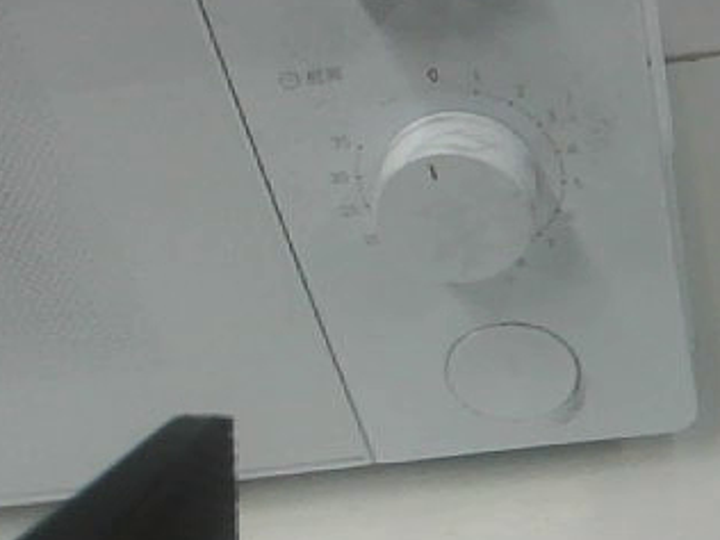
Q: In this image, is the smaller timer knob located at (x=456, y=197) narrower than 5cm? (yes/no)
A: Yes
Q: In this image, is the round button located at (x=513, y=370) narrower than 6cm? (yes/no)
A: Yes
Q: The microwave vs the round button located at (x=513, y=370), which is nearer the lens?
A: The microwave
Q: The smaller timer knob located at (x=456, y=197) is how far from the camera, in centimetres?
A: About 25.0cm
